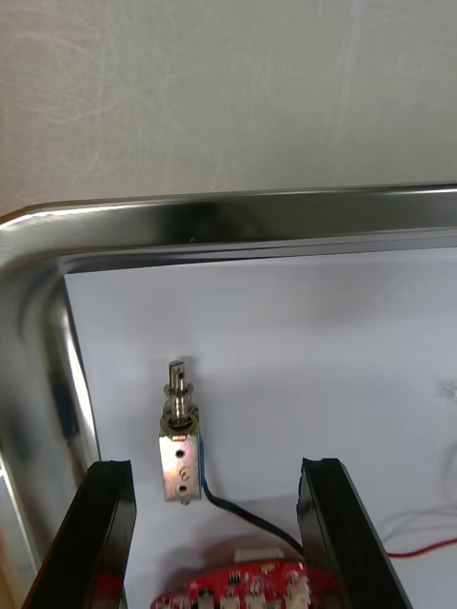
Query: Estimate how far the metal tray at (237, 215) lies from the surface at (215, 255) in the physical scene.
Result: 3.1 cm
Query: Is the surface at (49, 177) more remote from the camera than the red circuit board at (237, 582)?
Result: no
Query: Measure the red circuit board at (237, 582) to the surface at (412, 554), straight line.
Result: 9.0 cm
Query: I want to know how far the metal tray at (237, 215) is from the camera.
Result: 8.8 cm
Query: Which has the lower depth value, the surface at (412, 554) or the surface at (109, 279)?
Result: the surface at (109, 279)
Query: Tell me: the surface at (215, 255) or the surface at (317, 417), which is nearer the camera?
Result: the surface at (215, 255)
